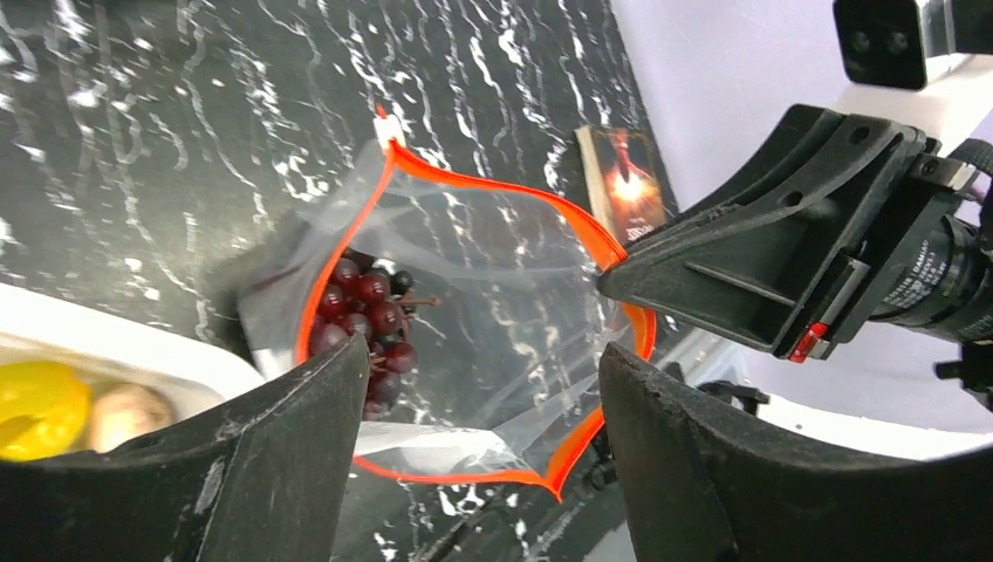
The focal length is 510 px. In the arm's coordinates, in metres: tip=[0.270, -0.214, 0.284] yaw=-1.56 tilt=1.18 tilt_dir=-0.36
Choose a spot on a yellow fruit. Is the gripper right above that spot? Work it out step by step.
Yellow fruit: pixel (42, 392)
Where the gripper would land: (233, 359)
Error right in the image ≈ -0.100 m
Error up in the image ≈ -0.018 m
Image right, in the arm's axes = (cos(yaw), sin(yaw)) = (cos(-1.56), sin(-1.56)) = (0.011, -1.000)
Image up, in the arm's axes = (-sin(yaw), cos(yaw)) = (1.000, 0.011)
Move = error right * image right + error up * image up = -0.100 * (0.011, -1.000) + (-0.018) * (1.000, 0.011) = (-0.019, 0.100) m
Target = tip + move = (0.270, -0.214) + (-0.019, 0.100) = (0.251, -0.114) m
Distance to move = sqrt((-0.019)^2 + 0.100^2) = 0.102 m
Lined up (within 0.02 m)? 0.102 >= 0.02, so no
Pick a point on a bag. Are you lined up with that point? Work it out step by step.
Bag: pixel (466, 392)
Where the gripper would land: (233, 359)
Error right in the image ≈ 0.203 m
Error up in the image ≈ -0.028 m
Image right, in the arm's axes = (cos(yaw), sin(yaw)) = (cos(-1.56), sin(-1.56)) = (0.011, -1.000)
Image up, in the arm's axes = (-sin(yaw), cos(yaw)) = (1.000, 0.011)
Move = error right * image right + error up * image up = 0.203 * (0.011, -1.000) + (-0.028) * (1.000, 0.011) = (-0.026, -0.203) m
Target = tip + move = (0.270, -0.214) + (-0.026, -0.203) = (0.244, -0.417) m
Distance to move = sqrt((-0.026)^2 + (-0.203)^2) = 0.205 m
Lined up (within 0.02 m)? 0.205 >= 0.02, so no
